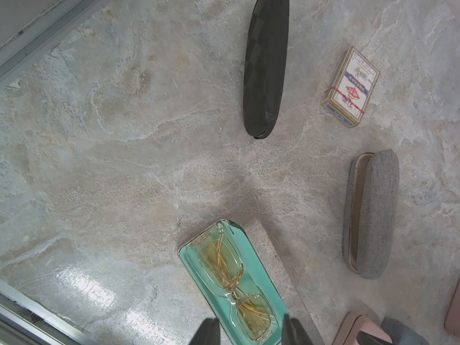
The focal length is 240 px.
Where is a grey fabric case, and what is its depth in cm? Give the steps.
Position in the image: (372, 213)
Edge pixels: (362, 277), (376, 152)
Span in the image = sqrt((376 - 362)^2 + (277 - 152)^2) = 126 px
True span: about 15.6 cm
Depth = focal length * true span / span in the image = 240 * 15.6 / 126 = 29.7 cm
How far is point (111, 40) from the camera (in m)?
0.258
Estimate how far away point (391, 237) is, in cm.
32.1
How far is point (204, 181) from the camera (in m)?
0.287
